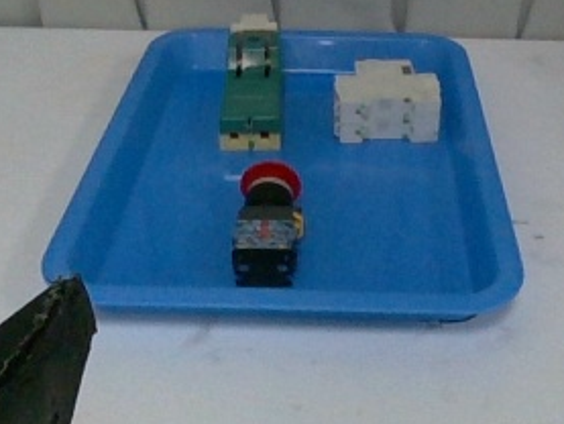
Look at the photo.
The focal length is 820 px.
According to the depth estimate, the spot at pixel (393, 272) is 49.1 centimetres from the camera.
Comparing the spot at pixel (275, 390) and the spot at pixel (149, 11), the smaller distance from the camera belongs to the spot at pixel (275, 390).
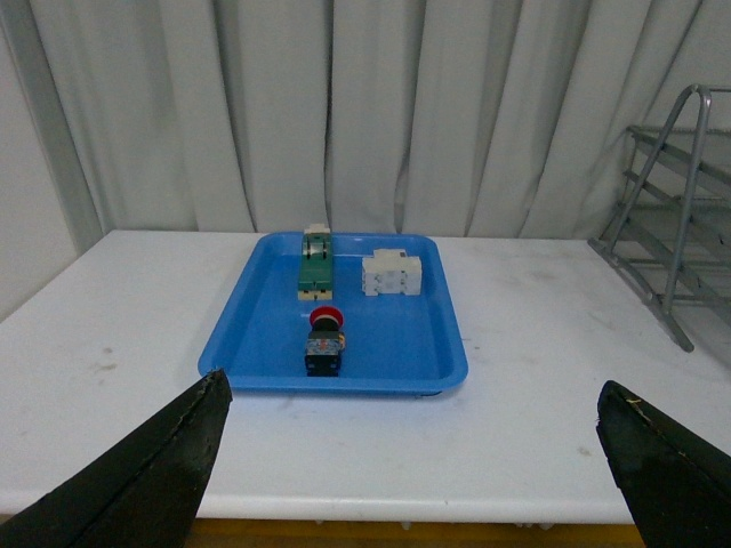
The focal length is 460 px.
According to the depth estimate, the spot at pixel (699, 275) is 52.8 centimetres from the camera.
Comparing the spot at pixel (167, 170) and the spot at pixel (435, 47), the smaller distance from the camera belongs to the spot at pixel (435, 47).
